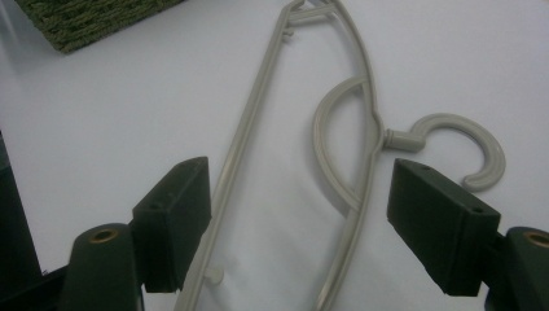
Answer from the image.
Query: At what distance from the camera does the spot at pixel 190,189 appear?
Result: roughly 8.0 cm
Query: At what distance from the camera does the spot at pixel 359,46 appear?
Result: roughly 25.8 cm
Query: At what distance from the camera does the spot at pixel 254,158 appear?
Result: roughly 21.0 cm
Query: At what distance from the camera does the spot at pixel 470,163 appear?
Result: roughly 19.7 cm
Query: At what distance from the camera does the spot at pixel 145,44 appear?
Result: roughly 29.1 cm
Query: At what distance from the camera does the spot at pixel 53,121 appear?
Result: roughly 24.1 cm
